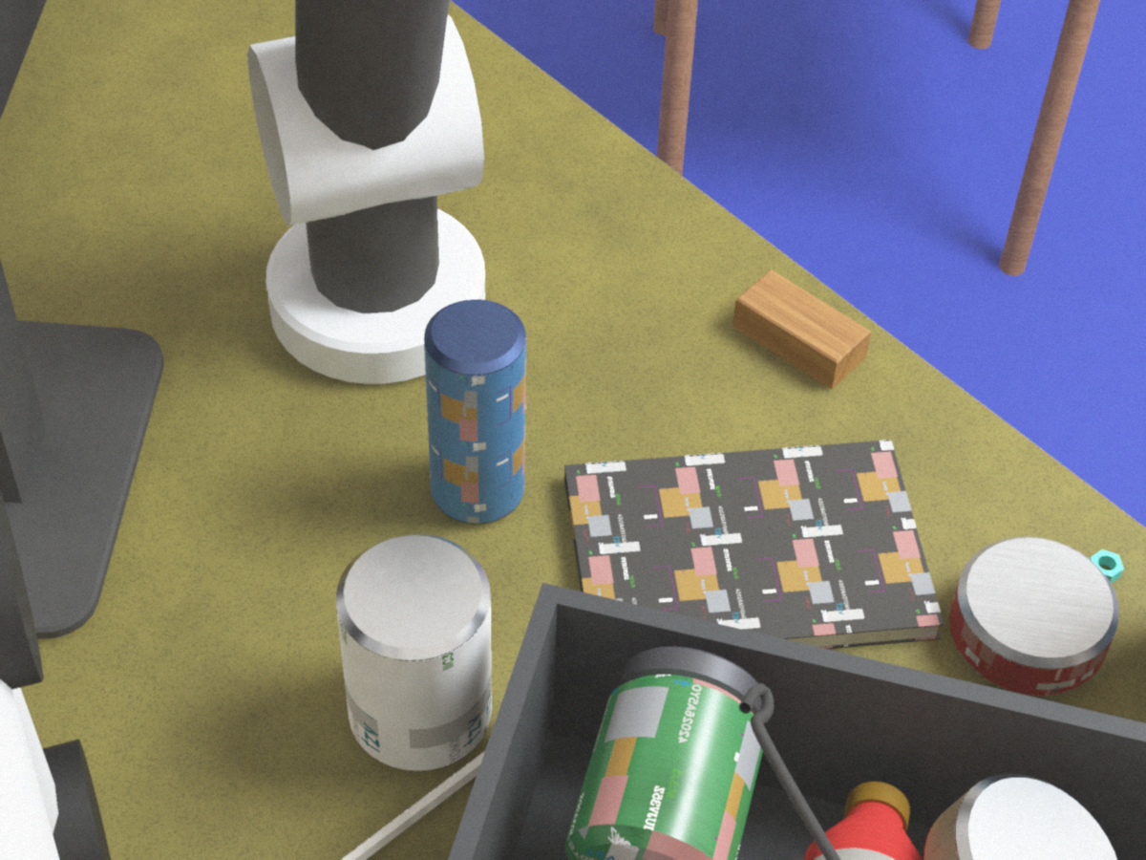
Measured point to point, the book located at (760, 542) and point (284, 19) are 552 mm apart.
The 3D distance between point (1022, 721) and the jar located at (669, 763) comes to 174 mm.
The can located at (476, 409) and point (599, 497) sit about 112 mm from each other.
